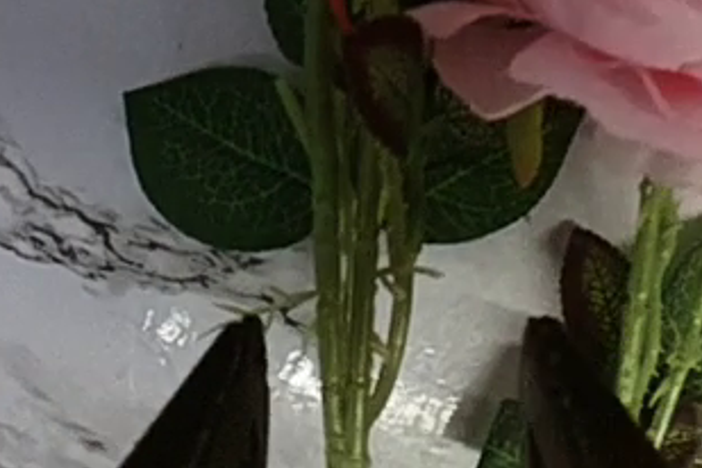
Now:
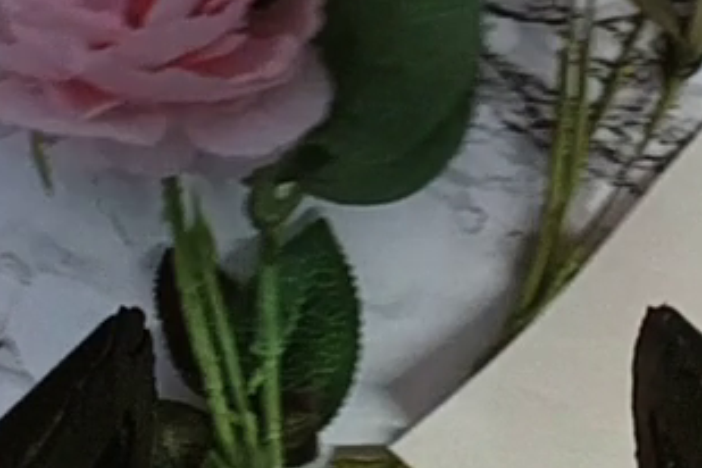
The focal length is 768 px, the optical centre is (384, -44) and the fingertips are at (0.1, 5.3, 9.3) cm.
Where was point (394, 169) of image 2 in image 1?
out of view
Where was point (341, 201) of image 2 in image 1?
out of view
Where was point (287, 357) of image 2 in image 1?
[695, 368]
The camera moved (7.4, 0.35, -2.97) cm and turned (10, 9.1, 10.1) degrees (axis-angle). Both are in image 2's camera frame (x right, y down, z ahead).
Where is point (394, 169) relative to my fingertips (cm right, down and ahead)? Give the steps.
In image 1: out of view, so can't triangulate
Depth ~ 13.6 cm
Right of the camera = (x - centre x) * depth / focal length = (394 - 384) * 13.6 / 768 = 0.2 cm
Down from the camera = (y - centre y) * depth / focal length = (169 - (-44)) * 13.6 / 768 = 3.8 cm
From the fingertips = (right, down, depth) - fingertips = (0.2, 3.8, 13.6) - (0.1, 5.3, 9.3) = (0.1, -1.5, 4.3) cm
Between the fingers? no
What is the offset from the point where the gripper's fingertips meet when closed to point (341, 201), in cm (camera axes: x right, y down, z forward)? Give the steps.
In image 1: out of view, so can't triangulate
Depth ~ 14.0 cm
Right of the camera = (x - centre x) * depth / focal length = (341 - 384) * 14.0 / 768 = -0.8 cm
Down from the camera = (y - centre y) * depth / focal length = (201 - (-44)) * 14.0 / 768 = 4.5 cm
From the fingertips = (right, down, depth) - fingertips = (-0.8, 4.5, 14.0) - (0.1, 5.3, 9.3) = (-0.9, -0.8, 4.7) cm
Between the fingers? no
